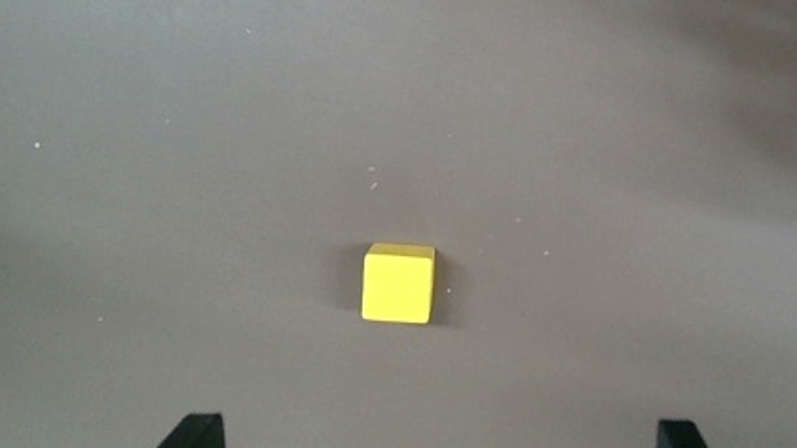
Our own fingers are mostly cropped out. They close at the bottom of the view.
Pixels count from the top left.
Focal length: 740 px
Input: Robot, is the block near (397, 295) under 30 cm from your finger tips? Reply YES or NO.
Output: NO
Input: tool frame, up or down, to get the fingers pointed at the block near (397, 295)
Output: down
